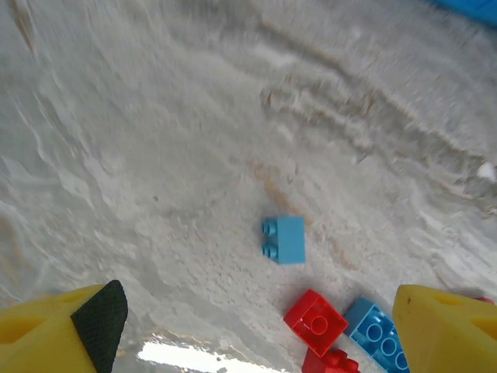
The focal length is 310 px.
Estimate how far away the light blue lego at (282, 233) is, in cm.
20.9
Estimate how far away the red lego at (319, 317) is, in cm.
22.5
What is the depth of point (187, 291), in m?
0.22
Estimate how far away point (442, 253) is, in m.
0.27
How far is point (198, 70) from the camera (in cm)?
23.7
